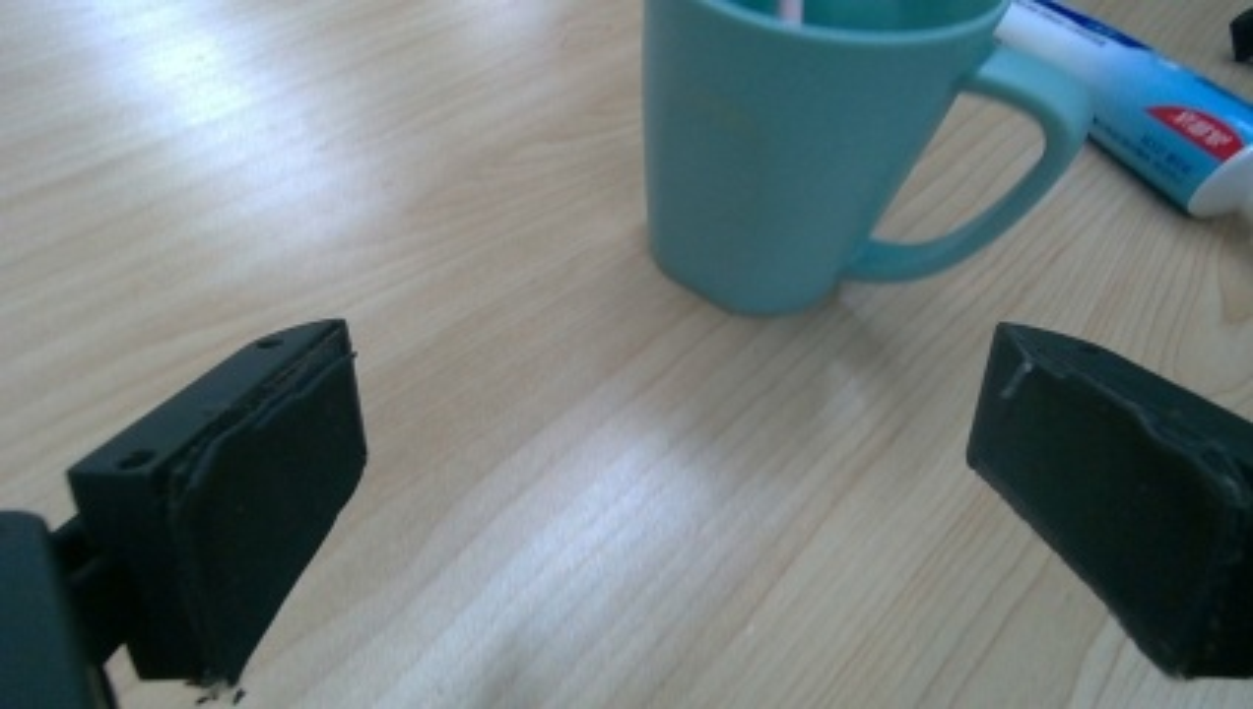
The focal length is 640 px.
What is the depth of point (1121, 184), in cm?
26.6
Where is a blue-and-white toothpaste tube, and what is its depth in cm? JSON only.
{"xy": [1171, 125], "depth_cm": 24.4}
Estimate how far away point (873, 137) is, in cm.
15.0
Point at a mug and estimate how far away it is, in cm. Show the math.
Location: (799, 107)
Endpoints: (645, 158), (1071, 158)
Size in the image = 1071 - 645 = 426 px
Real size ≈ 10.5 cm
Distance = focal length × real size / size in the image = 640 × 10.5 / 426 = 15.8 cm
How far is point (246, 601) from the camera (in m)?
0.064
